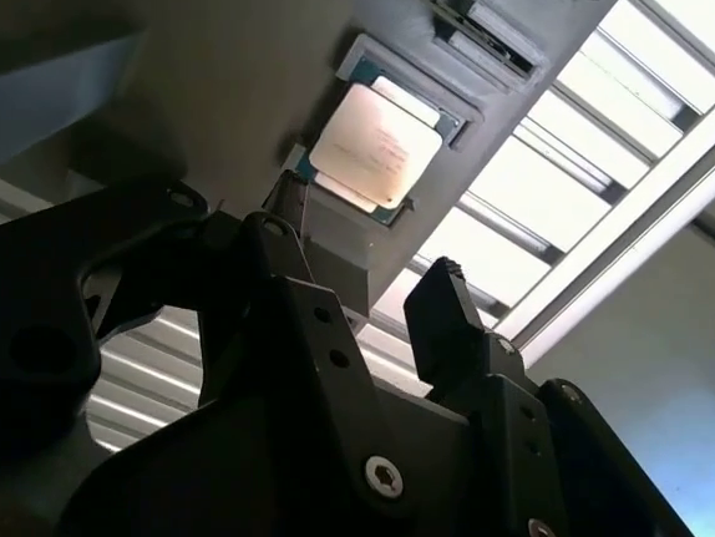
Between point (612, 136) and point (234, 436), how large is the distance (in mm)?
209

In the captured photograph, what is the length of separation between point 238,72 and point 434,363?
0.442 ft

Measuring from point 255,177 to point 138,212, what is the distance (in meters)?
0.122

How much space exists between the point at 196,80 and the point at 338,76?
0.188ft

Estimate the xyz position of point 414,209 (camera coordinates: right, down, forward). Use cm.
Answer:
(2.5, -2.5, 21.4)

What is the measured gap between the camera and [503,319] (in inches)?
10.42

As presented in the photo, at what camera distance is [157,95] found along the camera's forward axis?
0.193m

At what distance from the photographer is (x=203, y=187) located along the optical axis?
21.5 centimetres

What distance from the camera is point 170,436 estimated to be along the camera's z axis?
2.55 inches

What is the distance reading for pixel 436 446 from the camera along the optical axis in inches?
3.21

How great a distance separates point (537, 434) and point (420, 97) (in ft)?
0.444

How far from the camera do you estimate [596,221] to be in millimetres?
234

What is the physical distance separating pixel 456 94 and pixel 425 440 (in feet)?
0.489

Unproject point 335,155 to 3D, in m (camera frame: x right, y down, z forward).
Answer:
(-0.009, -0.045, 0.193)

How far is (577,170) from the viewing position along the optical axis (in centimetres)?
22.1

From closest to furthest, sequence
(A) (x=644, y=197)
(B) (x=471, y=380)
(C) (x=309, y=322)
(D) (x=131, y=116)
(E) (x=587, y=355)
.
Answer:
(C) (x=309, y=322)
(B) (x=471, y=380)
(D) (x=131, y=116)
(A) (x=644, y=197)
(E) (x=587, y=355)

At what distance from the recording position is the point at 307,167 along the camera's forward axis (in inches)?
7.82

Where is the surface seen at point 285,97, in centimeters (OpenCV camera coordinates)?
(-2.9, -6.8, 19.5)

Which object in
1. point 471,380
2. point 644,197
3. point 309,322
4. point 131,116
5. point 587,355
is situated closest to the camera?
point 309,322

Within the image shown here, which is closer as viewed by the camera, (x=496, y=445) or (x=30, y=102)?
(x=496, y=445)

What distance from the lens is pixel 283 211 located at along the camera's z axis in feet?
0.415

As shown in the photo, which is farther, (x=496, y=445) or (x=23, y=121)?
(x=23, y=121)
